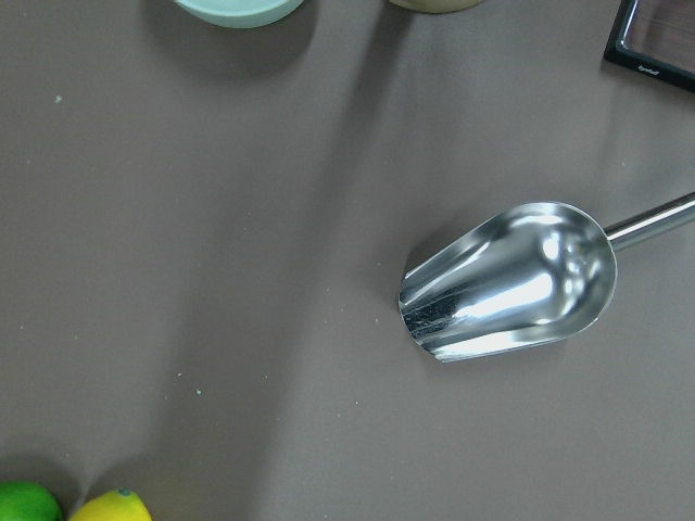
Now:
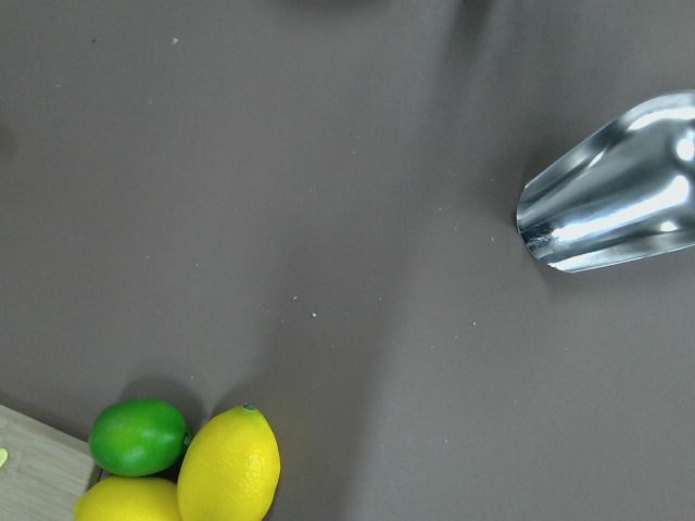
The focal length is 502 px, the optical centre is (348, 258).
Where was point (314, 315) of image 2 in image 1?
[198, 392]
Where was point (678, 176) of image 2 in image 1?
[543, 272]
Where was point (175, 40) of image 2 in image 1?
[58, 99]
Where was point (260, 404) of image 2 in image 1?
[139, 483]
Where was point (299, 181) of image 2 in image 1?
[187, 255]
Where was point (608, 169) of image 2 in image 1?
[482, 264]
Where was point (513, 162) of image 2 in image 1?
[398, 247]
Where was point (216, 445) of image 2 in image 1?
out of view
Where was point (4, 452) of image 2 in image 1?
out of view
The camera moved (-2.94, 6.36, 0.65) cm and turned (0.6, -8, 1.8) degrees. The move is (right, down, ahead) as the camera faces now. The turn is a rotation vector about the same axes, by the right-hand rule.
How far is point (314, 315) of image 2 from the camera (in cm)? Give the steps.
Match in image 1: (198, 392)
Lens distortion: small
With the camera's turn undone = (198, 392) rotated by (-0.6, 8, -1.8) degrees = (276, 397)
Disparity in y = 397 - 315 = 82 px
Pixels from centre = 397 - 258 = 139 px
Depth = (focal length · move down - pixels from centre · move ahead) / disparity = (502 · 6.36 - 139 · 0.65) / 82 = (3192.72 - 90.35) / 82 = 3102.37 / 82 = 37.8 cm
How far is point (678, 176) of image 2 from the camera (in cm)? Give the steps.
Match in image 1: (543, 272)
Lens distortion: small
With the camera's turn undone = (543, 272) rotated by (-0.6, 8, -1.8) degrees = (629, 271)
Disparity in y = 271 - 176 = 95 px
Pixels from centre = 271 - 258 = 13 px
Depth = (focal length · move down - pixels from centre · move ahead) / disparity = (502 · 6.36 - 13 · 0.65) / 95 = (3192.72 - 8.45) / 95 = 3184.27 / 95 = 33.5 cm
